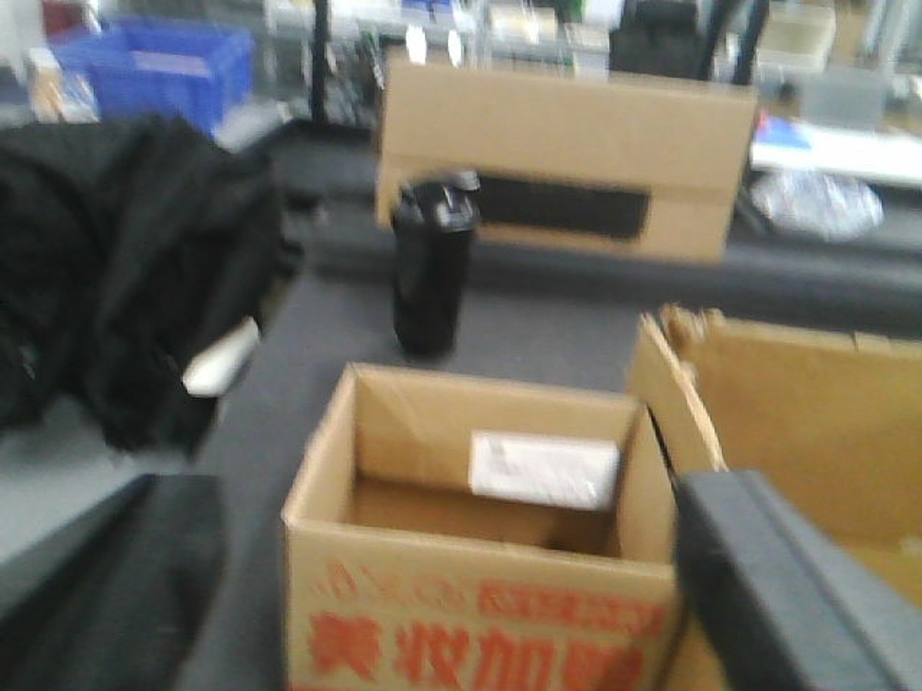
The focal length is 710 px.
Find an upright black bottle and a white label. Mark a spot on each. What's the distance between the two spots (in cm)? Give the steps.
Upright black bottle: pixel (434, 265), depth ≈ 66.7 cm
White label: pixel (545, 467), depth ≈ 49.3 cm
Difference in the image plane ≈ 17.1 cm
Depth difference = 66.7 - 49.3 = 17.4 cm
Straight-line distance = √(difference in the image plane² + depth difference²) = √(17.1² + 17.4²) = 24.4 cm
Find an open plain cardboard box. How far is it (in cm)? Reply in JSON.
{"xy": [821, 419], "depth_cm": 51.5}
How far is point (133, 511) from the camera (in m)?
0.091
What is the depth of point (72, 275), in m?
1.003
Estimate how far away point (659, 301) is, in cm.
88.6
